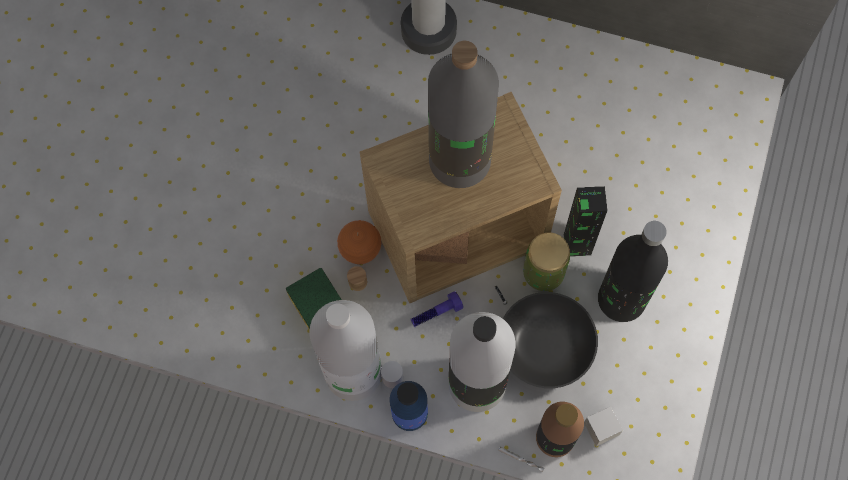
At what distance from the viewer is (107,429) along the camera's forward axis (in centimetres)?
242.9

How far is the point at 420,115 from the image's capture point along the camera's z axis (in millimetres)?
1979

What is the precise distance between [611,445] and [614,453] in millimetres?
13

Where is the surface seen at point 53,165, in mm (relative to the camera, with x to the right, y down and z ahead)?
(-605, -122, 1955)

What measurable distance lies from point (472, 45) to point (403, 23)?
0.613 meters

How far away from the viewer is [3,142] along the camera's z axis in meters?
1.970

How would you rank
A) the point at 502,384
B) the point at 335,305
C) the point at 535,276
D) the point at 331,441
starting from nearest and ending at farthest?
the point at 335,305, the point at 502,384, the point at 535,276, the point at 331,441

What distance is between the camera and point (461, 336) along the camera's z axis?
5.180 feet

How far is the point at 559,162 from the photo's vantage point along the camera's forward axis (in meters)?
1.947

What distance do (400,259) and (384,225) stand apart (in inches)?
2.44

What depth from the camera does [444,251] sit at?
72.88 inches

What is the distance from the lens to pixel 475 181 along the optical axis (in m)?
1.672

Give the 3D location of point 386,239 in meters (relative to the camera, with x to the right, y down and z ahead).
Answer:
(-0.057, -0.001, 1.820)

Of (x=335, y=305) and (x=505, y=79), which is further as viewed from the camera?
(x=505, y=79)

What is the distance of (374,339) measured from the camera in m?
1.620

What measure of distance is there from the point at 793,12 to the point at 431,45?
1.884ft

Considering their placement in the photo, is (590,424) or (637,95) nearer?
(590,424)
